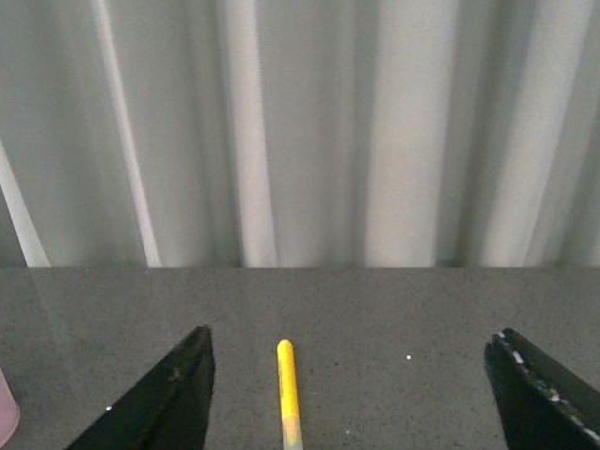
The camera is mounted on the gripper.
Depth reading at point 195,348, in inches? Answer: 3.5
Guess how far point 439,55 is from the lens. [inches] Answer: 20.2
how about point 218,203, is it farther than 20 in from the camera
Yes or no? Answer: Yes.
Tell me the distance from the camera to point 471,30. [inches] Answer: 21.3
